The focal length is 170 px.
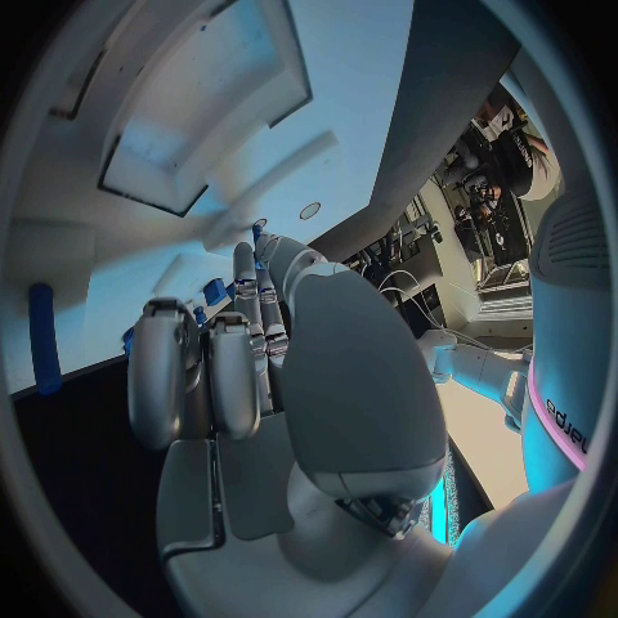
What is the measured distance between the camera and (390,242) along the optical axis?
0.684 metres

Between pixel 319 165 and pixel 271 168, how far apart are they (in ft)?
0.118

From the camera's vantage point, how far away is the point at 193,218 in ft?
0.294

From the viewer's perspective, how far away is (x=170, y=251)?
0.324 feet

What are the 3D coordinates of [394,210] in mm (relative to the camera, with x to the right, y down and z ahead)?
(206, -179, 339)

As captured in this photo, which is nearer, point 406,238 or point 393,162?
point 393,162

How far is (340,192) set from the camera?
0.159 meters

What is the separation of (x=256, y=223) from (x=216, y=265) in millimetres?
56

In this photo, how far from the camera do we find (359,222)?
30.1cm

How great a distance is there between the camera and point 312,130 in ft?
0.257

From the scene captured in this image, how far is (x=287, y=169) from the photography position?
94 millimetres

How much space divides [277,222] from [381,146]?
107mm

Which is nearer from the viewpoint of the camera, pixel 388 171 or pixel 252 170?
pixel 252 170

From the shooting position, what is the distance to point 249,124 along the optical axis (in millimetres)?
48

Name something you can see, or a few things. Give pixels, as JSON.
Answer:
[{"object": "blue bar", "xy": [46, 337]}]

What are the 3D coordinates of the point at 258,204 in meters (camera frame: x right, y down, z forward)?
(-0.031, -0.057, 0.107)

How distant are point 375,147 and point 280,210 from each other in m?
0.092

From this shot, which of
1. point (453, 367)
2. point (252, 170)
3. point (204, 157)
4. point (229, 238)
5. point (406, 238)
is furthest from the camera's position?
point (406, 238)
